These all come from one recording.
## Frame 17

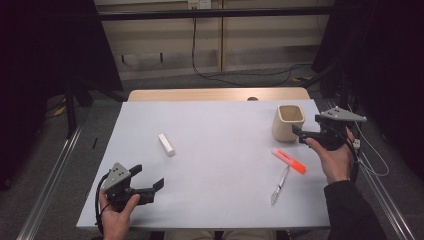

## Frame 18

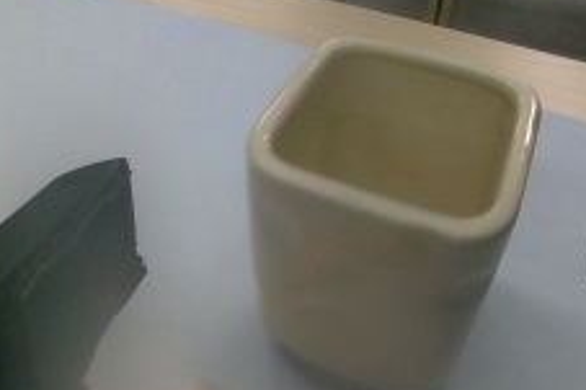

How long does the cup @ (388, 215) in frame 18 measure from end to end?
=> approximately 125 mm
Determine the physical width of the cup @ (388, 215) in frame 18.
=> approximately 74 mm
